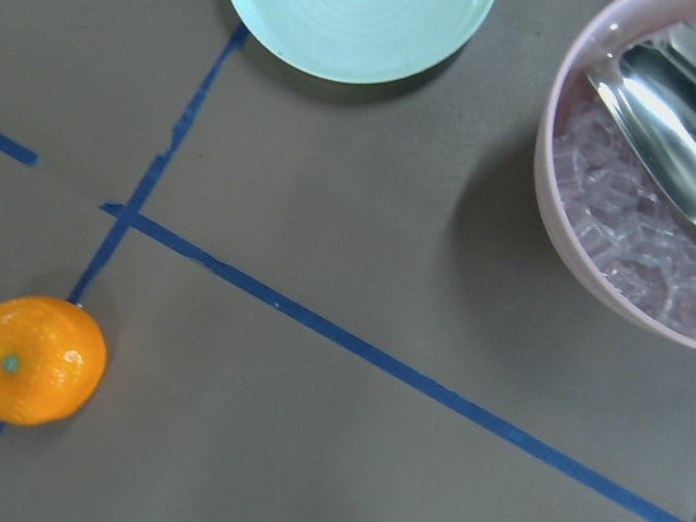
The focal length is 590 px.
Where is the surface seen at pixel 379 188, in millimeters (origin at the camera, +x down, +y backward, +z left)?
(-47, -383, -20)

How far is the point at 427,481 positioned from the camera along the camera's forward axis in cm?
36.4

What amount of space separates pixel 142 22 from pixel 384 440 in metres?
0.319

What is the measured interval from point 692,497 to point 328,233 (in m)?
0.276

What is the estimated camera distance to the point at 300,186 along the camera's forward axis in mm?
382

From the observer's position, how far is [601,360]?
0.374 metres

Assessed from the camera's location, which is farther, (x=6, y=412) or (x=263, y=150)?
(x=263, y=150)

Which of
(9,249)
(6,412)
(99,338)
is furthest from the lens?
(9,249)

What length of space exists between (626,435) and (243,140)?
0.306m

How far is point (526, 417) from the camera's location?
369 millimetres

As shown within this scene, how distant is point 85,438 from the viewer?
1.187 ft

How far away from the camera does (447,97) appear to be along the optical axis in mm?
391

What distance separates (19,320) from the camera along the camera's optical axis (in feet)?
1.035

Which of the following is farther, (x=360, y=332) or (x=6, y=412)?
(x=360, y=332)

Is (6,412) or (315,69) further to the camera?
(315,69)

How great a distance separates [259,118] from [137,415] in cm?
20.5

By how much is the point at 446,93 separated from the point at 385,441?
229mm

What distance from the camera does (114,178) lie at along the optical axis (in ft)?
1.246

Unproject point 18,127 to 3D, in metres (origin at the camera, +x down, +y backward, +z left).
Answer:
(-0.089, -0.382, 0.219)

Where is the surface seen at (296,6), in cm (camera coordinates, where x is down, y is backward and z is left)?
(-17.1, -39.0, 3.5)

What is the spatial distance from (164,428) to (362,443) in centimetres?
12.3

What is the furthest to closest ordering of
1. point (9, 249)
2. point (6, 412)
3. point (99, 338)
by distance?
point (9, 249)
point (99, 338)
point (6, 412)

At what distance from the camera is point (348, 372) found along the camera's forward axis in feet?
1.214
